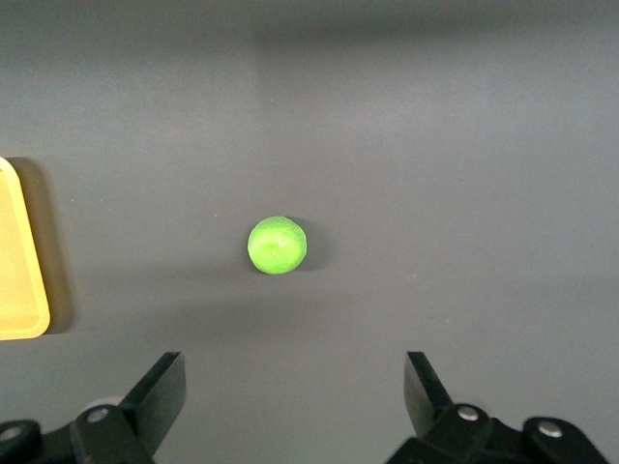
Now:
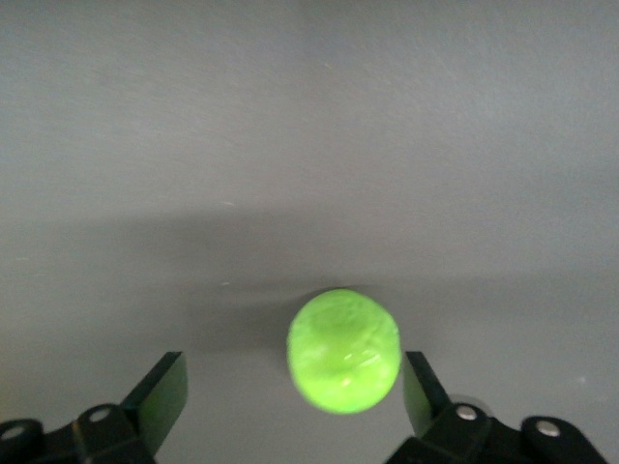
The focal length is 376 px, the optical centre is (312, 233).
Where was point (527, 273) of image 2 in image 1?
[379, 211]
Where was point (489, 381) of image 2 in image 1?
[364, 276]
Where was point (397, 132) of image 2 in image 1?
[308, 134]
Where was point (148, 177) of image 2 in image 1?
[178, 153]
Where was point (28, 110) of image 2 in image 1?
[117, 117]
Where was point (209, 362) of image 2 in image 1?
[205, 262]
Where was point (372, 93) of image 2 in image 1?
[295, 114]
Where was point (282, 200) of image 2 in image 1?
[249, 168]
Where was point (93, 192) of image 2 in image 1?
[147, 161]
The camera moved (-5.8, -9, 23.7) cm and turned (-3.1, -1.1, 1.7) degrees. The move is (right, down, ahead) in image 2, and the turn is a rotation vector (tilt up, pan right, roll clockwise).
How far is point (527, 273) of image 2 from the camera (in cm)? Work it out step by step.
In image 1: (379, 211)
Lens distortion: small
Corrected for the turn = (379, 211) rotated by (3.1, 1.1, -1.7) degrees = (386, 188)
Parallax in x = 386 - 527 = -141 px
Pixels from centre = 386 - 312 = 74 px
Depth = (focal length * move right - pixels from centre * move ahead) / parallax = (376 * (-5.8) - 74 * 23.7) / (-141) = (-2180.8 - 1753.8) / (-141) = -3934.6 / (-141) = 27.9 cm
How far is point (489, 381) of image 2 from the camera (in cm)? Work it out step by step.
In image 1: (364, 276)
Lens distortion: small
Corrected for the turn = (364, 276) rotated by (3.1, 1.1, -1.7) degrees = (372, 254)
Parallax in y = 254 - 381 = -127 px
Pixels from centre = 254 - 233 = 21 px
Depth = (focal length * move down - pixels from centre * move ahead) / parallax = (376 * (-9) - 21 * 23.7) / (-127) = (-3384 - 497.7) / (-127) = -3881.7 / (-127) = 30.6 cm
